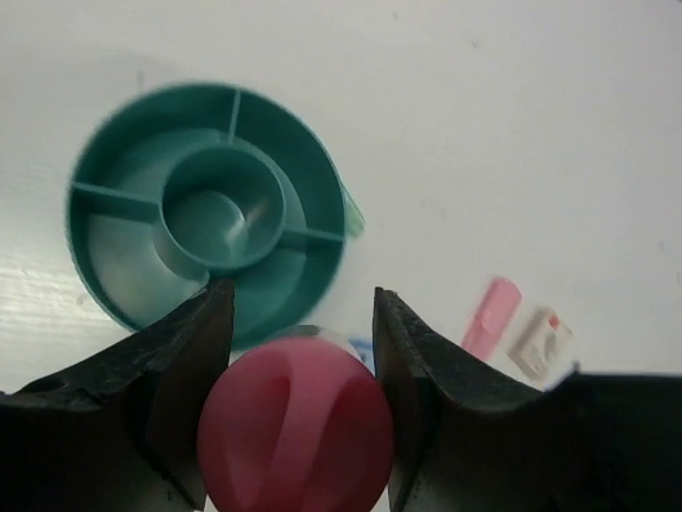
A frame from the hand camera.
Report the depth value at the spot at (194, 386). Answer in millimetres.
102 millimeters
Report the depth value at the spot at (181, 58). Answer in millimetres.
365 millimeters
Report the depth value at the spot at (362, 181). Answer in millimetres.
406 millimeters
Report the depth value at the spot at (453, 346). Answer in millimetres.
99 millimeters
Report the depth value at the spot at (611, 306). Answer in millimetres.
483 millimeters
Report the depth value at the spot at (43, 230). Answer in millimetres.
317 millimeters
How far apart are the spot at (453, 346) and the spot at (43, 230) in real space, point to point, in millimetres?
308 millimeters
